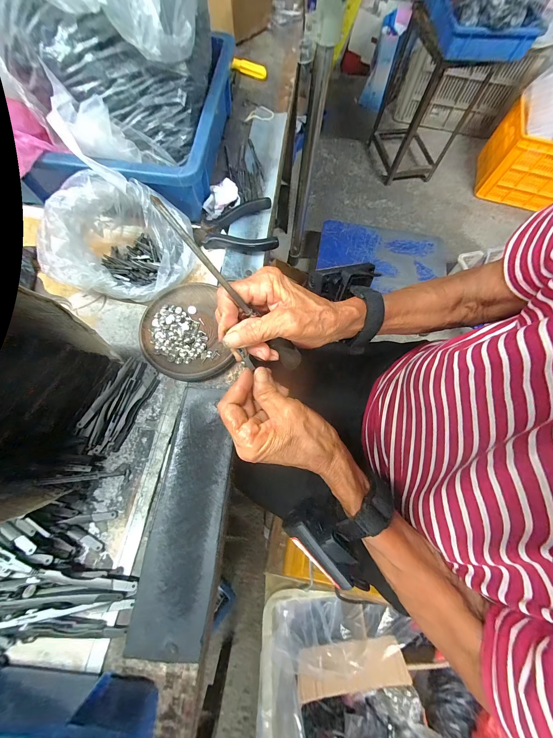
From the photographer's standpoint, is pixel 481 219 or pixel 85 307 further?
pixel 481 219

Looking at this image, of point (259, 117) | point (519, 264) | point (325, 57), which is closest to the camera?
point (519, 264)

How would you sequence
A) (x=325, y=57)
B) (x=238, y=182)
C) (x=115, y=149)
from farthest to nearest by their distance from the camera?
(x=325, y=57), (x=238, y=182), (x=115, y=149)

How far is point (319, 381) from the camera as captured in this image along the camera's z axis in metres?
0.40

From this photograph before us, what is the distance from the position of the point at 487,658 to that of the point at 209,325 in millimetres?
359

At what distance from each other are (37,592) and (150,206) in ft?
1.21

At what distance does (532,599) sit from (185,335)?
0.34 m

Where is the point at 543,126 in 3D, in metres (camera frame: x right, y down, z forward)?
(1.158, -1.051, 1.109)

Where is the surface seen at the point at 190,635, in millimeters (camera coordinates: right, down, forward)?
(-67, 209, 201)

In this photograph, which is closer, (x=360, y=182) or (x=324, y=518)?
(x=324, y=518)

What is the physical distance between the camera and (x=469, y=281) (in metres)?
0.27

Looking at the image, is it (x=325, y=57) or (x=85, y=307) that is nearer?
(x=85, y=307)

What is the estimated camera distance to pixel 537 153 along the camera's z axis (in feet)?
3.46

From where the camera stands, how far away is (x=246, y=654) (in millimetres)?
685

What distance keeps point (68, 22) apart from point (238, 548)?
1015mm

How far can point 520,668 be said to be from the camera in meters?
0.16

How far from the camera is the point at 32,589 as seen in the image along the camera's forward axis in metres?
0.20

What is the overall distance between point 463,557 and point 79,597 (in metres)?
0.30

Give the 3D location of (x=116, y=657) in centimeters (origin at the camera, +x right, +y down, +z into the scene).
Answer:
(-12.6, 22.8, 20.2)

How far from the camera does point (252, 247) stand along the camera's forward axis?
316 mm

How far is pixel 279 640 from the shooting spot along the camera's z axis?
0.43m

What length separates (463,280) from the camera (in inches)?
11.03

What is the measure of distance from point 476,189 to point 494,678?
5.800 feet
